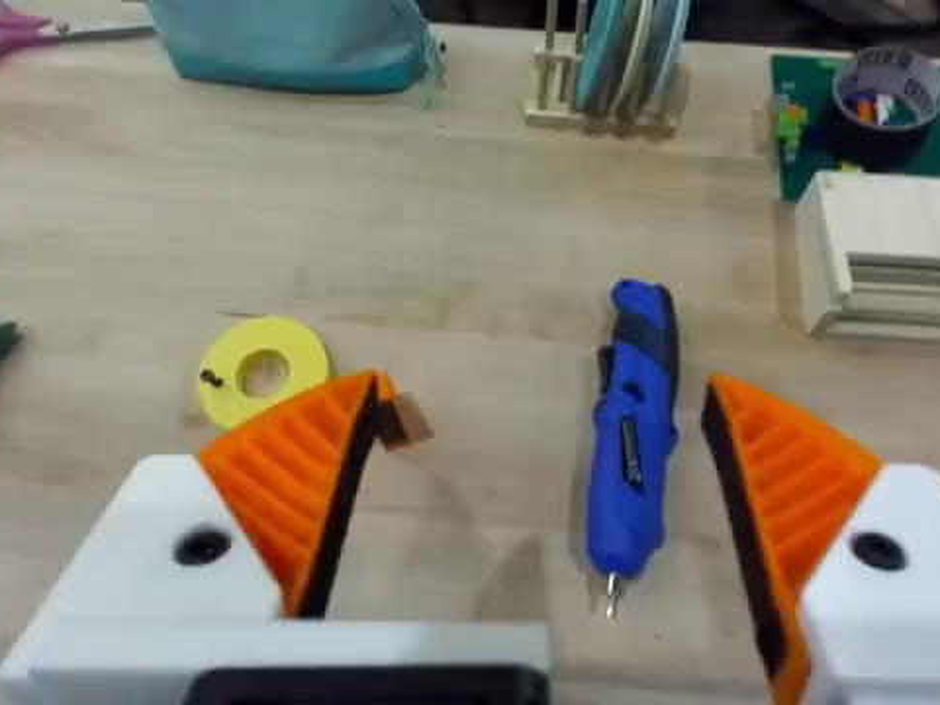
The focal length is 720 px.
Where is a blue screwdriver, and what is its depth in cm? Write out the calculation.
Position in the image: (637, 433)
Edges: (624, 579), (645, 284)
Apparent size = √((645 - 624)² + (579 - 284)²) = 296 px
Actual size ≈ 19.8 cm
Depth = focal length × actual size / apparent size = 720 × 19.8 / 296 = 48.2 cm
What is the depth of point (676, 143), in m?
0.601
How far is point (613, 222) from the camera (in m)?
0.566
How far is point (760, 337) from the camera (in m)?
0.522
